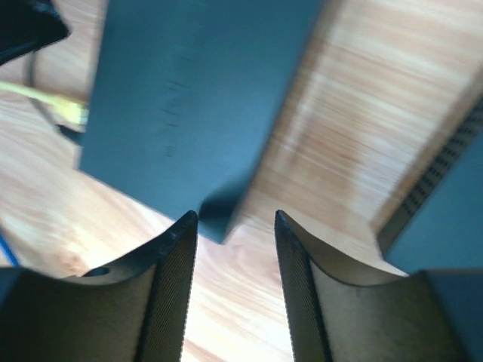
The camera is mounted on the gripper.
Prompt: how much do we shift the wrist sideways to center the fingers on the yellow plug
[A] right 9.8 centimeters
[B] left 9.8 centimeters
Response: [B] left 9.8 centimeters

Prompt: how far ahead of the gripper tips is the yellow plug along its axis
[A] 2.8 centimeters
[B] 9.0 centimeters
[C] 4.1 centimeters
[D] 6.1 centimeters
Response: [D] 6.1 centimeters

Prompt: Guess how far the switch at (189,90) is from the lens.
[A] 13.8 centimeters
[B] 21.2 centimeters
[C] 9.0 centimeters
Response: [A] 13.8 centimeters

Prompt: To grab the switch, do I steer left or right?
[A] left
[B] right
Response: [A] left

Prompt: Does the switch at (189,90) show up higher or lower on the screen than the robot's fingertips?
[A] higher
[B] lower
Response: [A] higher

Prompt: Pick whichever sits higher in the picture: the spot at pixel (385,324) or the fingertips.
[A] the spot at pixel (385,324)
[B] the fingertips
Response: [B] the fingertips

